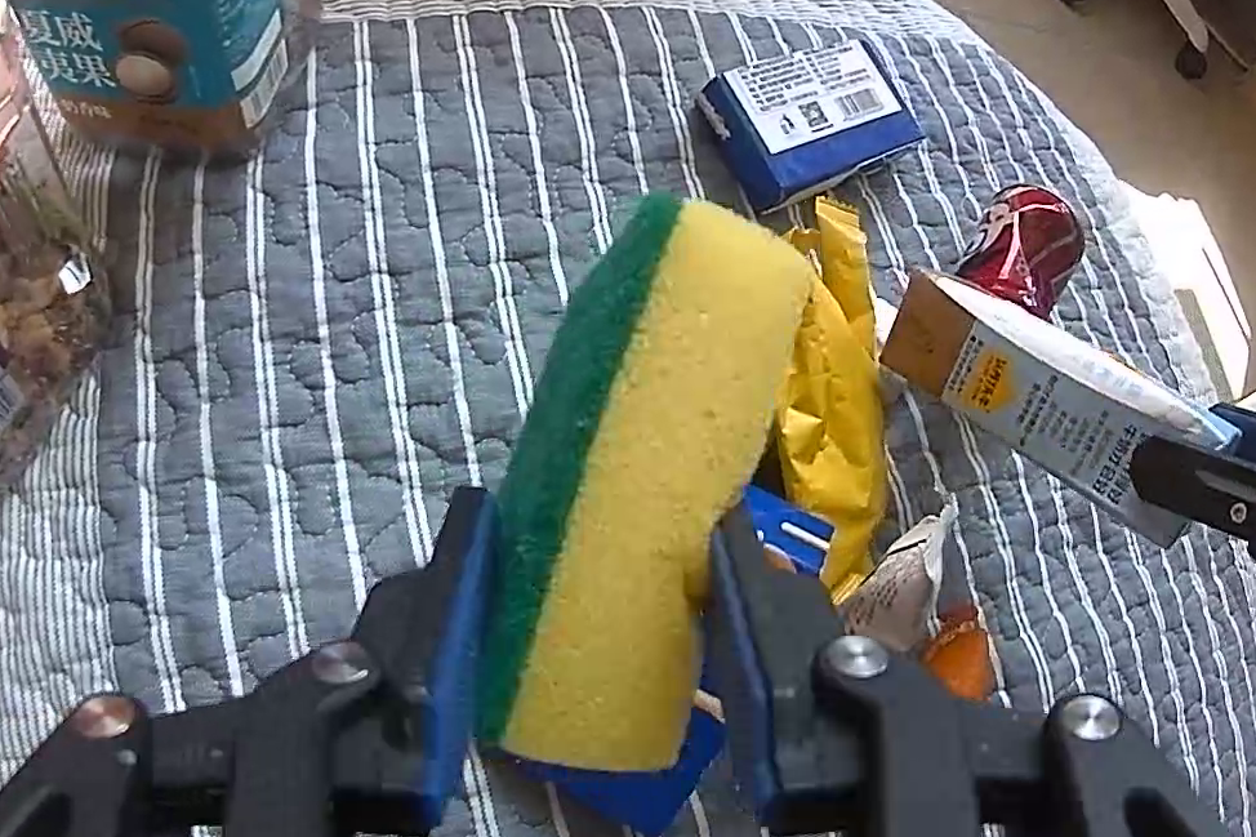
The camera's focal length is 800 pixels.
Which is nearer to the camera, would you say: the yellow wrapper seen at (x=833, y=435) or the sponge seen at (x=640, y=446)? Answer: the sponge
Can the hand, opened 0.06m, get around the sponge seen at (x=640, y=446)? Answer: yes
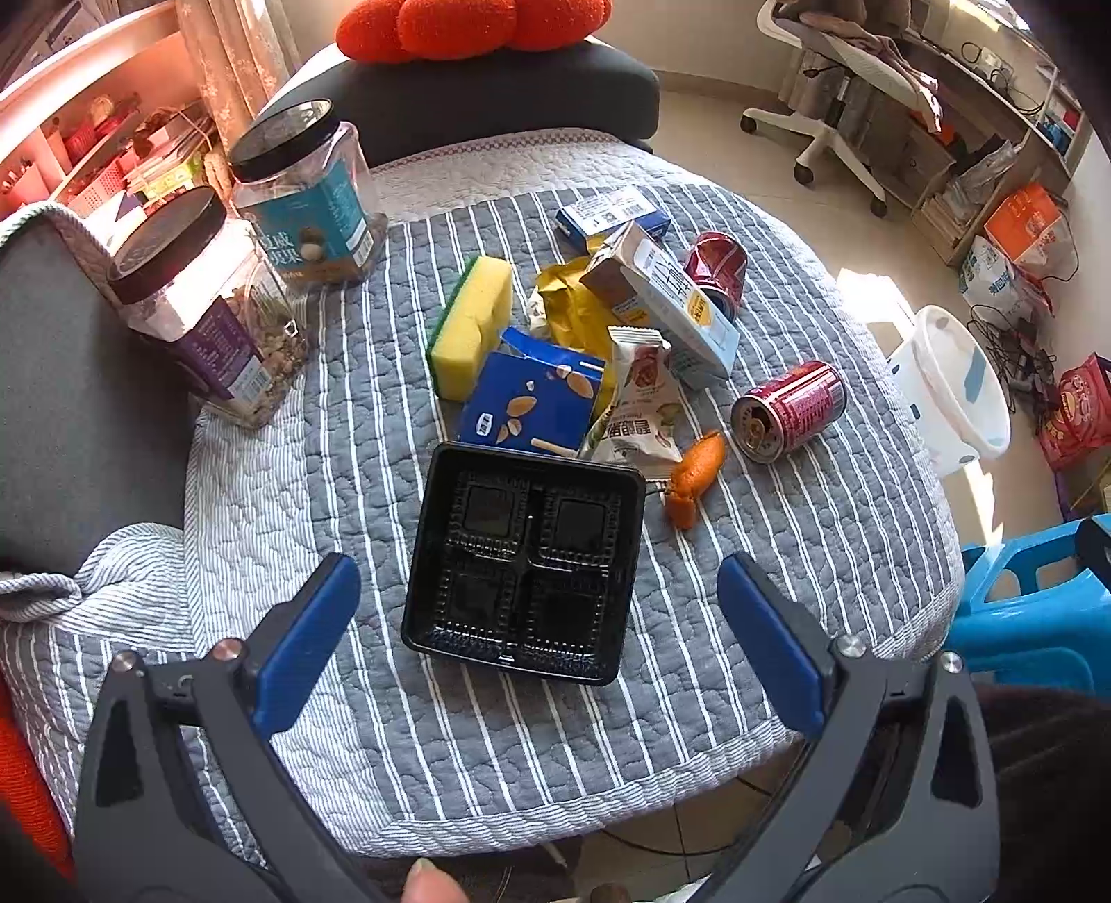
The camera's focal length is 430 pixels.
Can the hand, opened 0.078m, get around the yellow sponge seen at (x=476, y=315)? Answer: yes
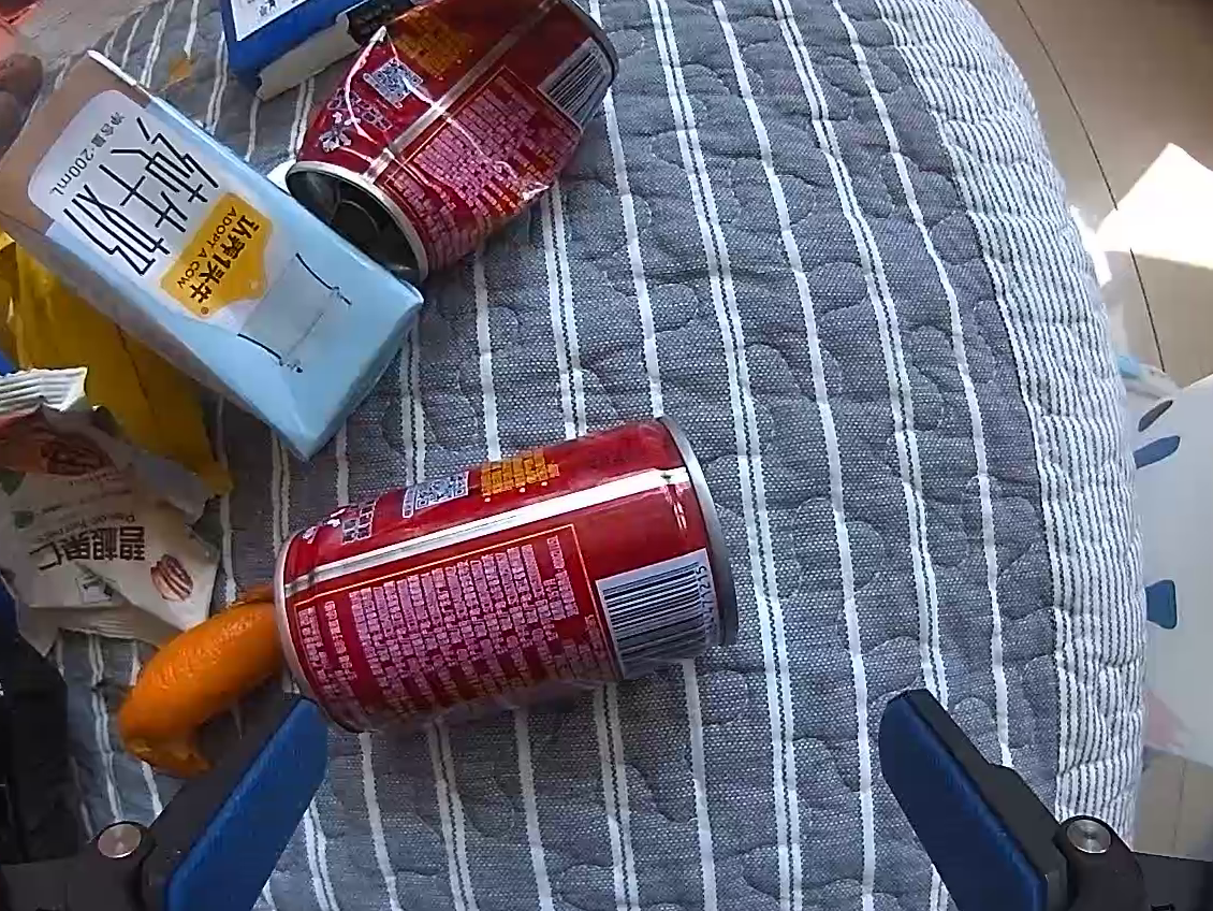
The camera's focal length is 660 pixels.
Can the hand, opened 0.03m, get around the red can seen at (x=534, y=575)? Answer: no
